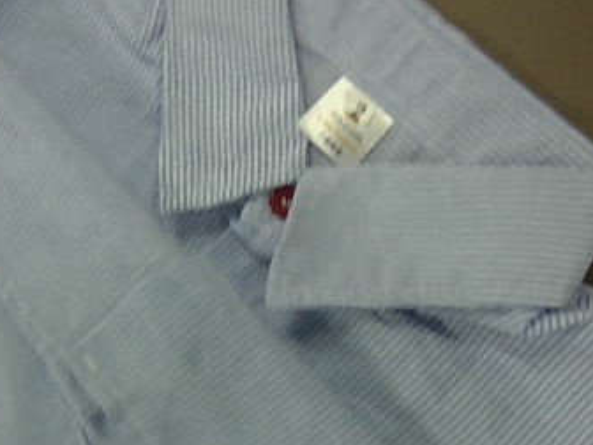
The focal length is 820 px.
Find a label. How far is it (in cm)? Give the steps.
Pixel: (346, 124)
Opposite edges: (317, 101), (372, 148)
Apparent size = sqrt((372 - 317)^2 + (148 - 101)^2) = 72 px
Real size: about 2.6 cm
Depth = focal length * real size / apparent size = 820 * 2.6 / 72 = 29.6 cm
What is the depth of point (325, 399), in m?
0.282
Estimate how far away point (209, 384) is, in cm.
29.2
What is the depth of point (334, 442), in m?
0.279
